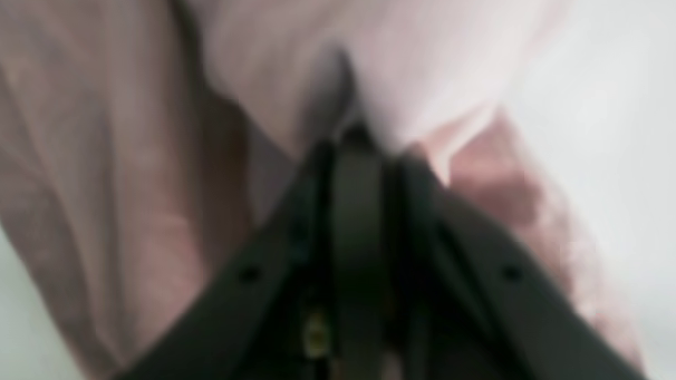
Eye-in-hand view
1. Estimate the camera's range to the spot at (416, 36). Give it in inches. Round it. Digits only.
5
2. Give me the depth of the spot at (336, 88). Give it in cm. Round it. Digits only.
13
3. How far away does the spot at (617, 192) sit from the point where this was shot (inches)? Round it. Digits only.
5
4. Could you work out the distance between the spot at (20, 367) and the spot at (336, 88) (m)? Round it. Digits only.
0.13
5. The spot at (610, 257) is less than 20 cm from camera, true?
yes
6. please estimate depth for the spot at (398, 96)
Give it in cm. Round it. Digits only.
12
